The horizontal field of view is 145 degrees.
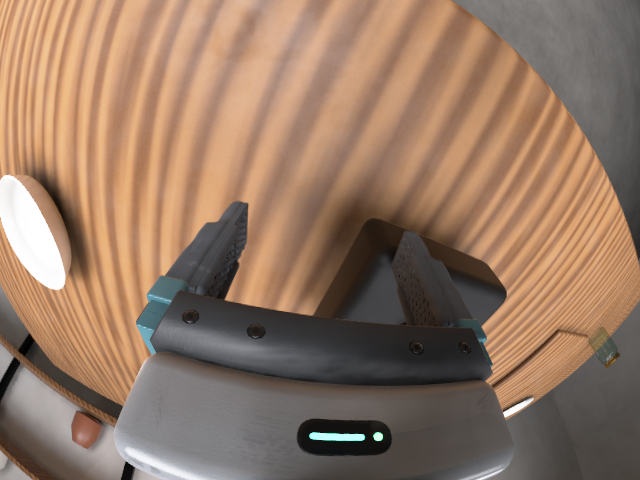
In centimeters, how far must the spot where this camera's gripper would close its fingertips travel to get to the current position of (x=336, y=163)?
9.2

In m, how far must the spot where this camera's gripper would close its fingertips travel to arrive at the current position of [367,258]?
0.040

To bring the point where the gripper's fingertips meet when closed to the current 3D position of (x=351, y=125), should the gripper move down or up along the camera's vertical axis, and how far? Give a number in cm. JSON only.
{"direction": "up", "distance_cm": 9.5}

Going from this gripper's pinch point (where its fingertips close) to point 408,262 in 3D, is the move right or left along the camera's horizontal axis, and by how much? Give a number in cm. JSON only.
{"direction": "right", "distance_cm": 4.7}

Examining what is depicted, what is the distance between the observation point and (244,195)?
0.762 feet

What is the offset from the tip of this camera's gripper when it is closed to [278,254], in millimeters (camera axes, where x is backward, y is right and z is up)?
(-116, -48, -18)

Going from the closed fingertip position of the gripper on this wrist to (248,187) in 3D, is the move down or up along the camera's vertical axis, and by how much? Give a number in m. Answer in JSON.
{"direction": "up", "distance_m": 0.047}

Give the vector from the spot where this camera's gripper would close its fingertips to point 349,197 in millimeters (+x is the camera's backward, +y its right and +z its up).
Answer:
(-81, 25, 38)

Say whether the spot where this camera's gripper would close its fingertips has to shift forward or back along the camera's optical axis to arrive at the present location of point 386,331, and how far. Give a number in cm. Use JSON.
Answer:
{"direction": "back", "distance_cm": 8.7}

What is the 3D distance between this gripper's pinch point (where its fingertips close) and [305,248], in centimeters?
11.4

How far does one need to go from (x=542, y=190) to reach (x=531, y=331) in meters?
0.362

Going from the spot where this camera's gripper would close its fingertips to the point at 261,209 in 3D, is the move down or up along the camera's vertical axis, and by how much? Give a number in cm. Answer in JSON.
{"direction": "up", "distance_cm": 2.7}

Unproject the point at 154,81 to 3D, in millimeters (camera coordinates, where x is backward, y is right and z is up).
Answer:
(-166, -153, 146)

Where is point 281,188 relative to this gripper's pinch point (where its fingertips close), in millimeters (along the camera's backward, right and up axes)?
(-76, -39, 45)

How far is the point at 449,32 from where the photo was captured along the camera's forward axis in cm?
14.6

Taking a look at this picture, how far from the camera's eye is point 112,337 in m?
0.391

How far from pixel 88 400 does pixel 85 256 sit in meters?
1.635

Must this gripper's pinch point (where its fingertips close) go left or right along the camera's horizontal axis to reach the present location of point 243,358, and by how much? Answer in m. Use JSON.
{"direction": "left", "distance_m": 0.020}

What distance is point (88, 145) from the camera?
189 millimetres
